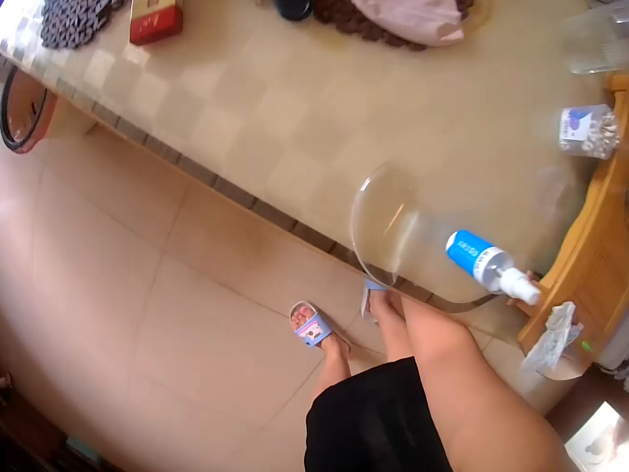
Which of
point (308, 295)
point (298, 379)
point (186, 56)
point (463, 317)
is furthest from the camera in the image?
point (298, 379)

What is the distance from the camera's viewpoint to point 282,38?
0.760ft

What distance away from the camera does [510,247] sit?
0.31 m

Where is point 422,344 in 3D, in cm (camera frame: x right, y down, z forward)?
(15.1, 15.7, 37.0)

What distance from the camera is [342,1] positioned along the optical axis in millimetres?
216

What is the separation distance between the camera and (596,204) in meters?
0.24

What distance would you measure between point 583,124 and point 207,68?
0.45 meters

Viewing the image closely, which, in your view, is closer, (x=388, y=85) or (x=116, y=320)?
(x=388, y=85)

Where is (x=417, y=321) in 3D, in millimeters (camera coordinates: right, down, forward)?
(146, 125, 384)

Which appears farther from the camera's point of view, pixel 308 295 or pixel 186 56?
pixel 308 295

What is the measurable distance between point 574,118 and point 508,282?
26.3cm

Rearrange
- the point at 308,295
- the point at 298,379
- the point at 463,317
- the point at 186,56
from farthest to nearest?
1. the point at 298,379
2. the point at 308,295
3. the point at 463,317
4. the point at 186,56

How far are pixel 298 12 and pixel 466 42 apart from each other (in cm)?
19.0

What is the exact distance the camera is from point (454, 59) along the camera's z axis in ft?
0.81

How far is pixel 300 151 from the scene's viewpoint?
0.874 feet

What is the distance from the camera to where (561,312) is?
25.6 cm

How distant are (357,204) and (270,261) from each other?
1.714 feet

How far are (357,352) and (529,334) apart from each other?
655 millimetres

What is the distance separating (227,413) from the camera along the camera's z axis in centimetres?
97.9

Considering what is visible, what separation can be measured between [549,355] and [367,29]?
486mm

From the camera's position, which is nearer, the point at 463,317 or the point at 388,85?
the point at 388,85

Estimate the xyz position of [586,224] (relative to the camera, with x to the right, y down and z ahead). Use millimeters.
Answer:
(351, -6, 247)

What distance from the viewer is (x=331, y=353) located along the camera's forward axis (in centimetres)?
76.1
